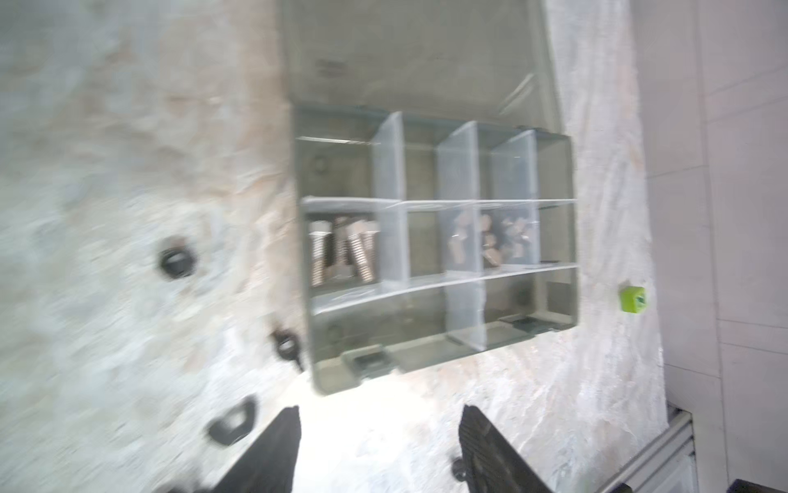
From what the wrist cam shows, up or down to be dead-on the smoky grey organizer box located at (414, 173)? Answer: up
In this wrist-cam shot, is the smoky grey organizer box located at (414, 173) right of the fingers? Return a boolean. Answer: True
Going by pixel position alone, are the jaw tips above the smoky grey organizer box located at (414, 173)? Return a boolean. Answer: False
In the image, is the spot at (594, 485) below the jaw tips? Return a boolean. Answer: True
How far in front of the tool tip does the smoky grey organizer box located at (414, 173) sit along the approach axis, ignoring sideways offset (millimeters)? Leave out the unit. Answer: 226
